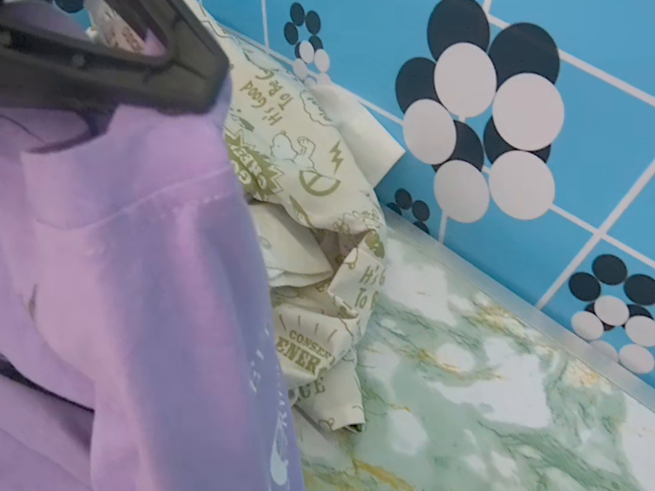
Operator: Which is the far one, the spot at (21,96) or the spot at (447,264)?
Robot: The spot at (447,264), I'd say.
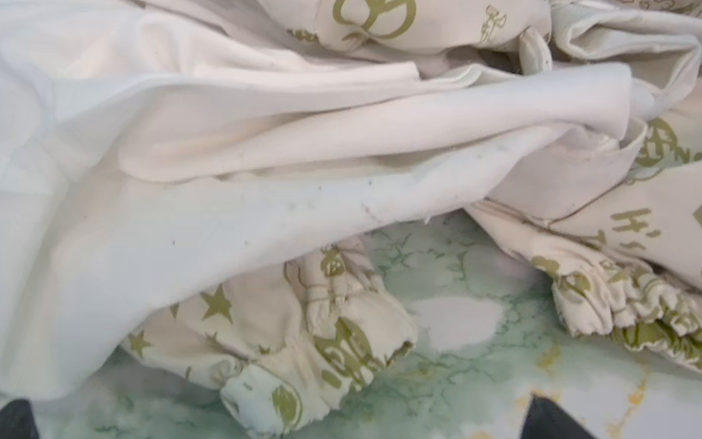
Operator: Which is the far one, the spot at (678,368) or the spot at (447,149)?
Robot: The spot at (678,368), I'd say.
